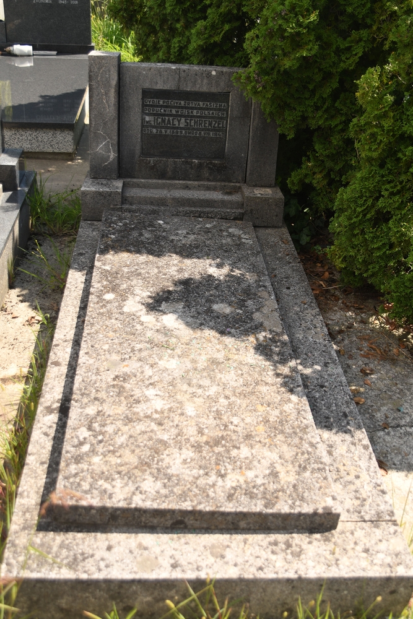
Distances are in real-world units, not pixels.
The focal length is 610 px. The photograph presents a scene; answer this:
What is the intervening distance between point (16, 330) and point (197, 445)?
1842 millimetres

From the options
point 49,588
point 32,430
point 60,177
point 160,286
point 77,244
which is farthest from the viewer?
point 60,177

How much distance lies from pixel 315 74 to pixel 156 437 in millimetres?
2813

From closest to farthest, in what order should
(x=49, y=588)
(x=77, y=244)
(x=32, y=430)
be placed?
1. (x=49, y=588)
2. (x=32, y=430)
3. (x=77, y=244)

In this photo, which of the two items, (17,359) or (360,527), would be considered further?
(17,359)

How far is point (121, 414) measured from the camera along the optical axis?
260 centimetres

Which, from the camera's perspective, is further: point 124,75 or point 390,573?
point 124,75

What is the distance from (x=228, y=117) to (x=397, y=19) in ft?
4.37

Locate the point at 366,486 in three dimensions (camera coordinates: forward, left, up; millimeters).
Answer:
(2594, -681, -753)

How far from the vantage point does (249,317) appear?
335 cm

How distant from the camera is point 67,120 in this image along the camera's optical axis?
6543 millimetres

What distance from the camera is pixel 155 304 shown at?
3.37m

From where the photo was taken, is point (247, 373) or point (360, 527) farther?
point (247, 373)

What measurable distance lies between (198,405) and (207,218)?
2.14 meters

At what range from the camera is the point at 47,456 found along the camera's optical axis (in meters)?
2.52

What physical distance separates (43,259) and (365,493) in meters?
3.06

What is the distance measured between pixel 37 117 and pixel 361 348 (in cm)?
458

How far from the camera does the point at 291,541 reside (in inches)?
89.6

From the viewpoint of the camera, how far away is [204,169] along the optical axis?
4727 mm

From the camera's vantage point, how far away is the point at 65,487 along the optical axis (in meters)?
2.26

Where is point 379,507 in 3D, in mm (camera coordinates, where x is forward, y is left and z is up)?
(2492, -710, -813)

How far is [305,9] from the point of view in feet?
12.4

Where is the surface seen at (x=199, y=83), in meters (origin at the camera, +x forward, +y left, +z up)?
(4.44, 0.05, 1.65)
